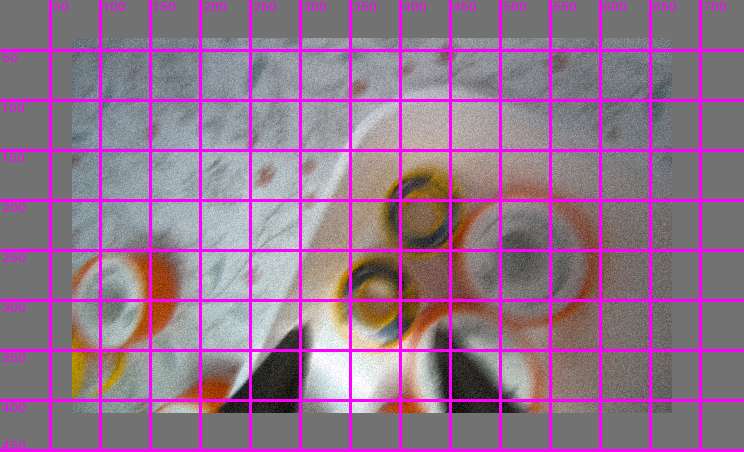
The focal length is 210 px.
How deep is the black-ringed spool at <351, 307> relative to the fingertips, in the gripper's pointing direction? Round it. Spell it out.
four centimetres
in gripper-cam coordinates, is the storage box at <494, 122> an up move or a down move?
up
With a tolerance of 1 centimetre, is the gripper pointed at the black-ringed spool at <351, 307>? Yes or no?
no
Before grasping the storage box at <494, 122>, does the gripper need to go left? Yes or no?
no
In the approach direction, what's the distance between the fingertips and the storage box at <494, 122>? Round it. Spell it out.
five centimetres
